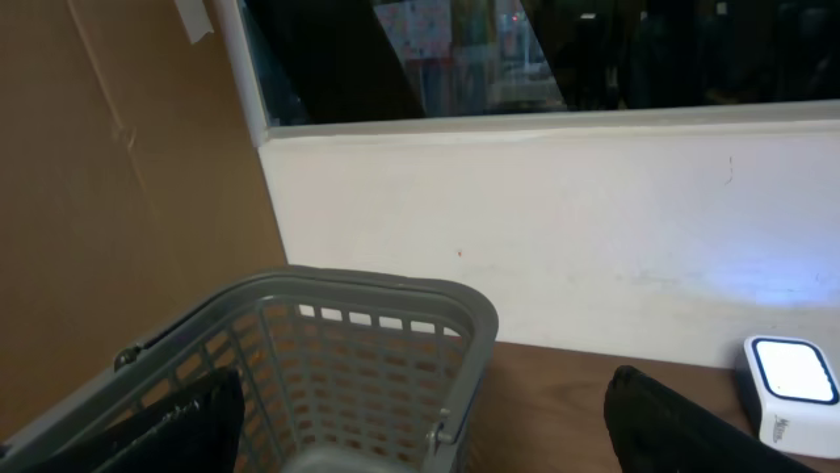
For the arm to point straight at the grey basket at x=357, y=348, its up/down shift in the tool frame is 229 millimeters down.
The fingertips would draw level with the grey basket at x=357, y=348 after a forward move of 278 millimeters.
